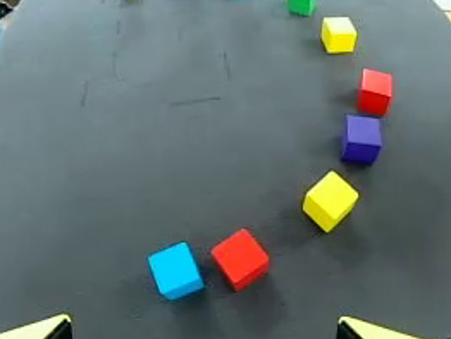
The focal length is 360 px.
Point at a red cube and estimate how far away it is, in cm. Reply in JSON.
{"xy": [241, 258], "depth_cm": 25.1}
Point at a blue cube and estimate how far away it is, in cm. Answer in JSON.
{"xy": [176, 272], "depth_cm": 25.3}
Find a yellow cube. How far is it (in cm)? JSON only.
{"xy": [329, 200], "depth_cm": 26.1}
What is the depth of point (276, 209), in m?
0.296
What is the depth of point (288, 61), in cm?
37.4
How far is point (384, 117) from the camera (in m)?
0.324
